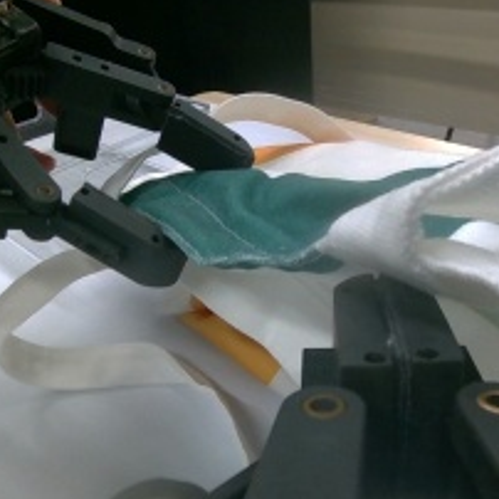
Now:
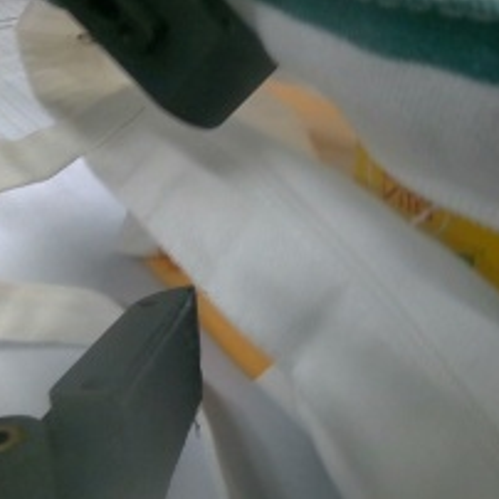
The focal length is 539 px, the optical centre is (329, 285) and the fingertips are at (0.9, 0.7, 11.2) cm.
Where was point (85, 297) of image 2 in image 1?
[141, 348]
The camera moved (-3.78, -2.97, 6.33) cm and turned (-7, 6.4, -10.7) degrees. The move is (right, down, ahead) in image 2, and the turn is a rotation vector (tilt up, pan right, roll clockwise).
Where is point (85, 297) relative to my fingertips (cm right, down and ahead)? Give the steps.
Match in image 1: (141, 348)
Lens distortion: small
Corrected for the turn = (141, 348) rotated by (7, -6.4, 10.7) degrees = (69, 240)
Disparity in y = 240 − 297 = -57 px
Pixels from centre = 240 − 285 = -45 px
Depth = (focal length × move down − pixels from centre × move ahead) ÷ disparity = (539 × (-2.97) − (-45) × 6.33) ÷ (-57) = (-1600.83 − (-284.85)) ÷ (-57) = -1315.98 ÷ (-57) = 23.1 cm
Right of the camera = (x − centre x) × depth ÷ focal length = (85 − 329) × 23.1 ÷ 539 = -10.5 cm
Down from the camera = (y − centre y) × depth ÷ focal length = (297 − 285) × 23.1 ÷ 539 = 0.5 cm
From the fingertips = (right, down, depth) − fingertips = (-10.5, 0.5, 23.1) − (0.9, 0.7, 11.2) = (-11.4, -0.2, 11.9) cm
Between the fingers? no
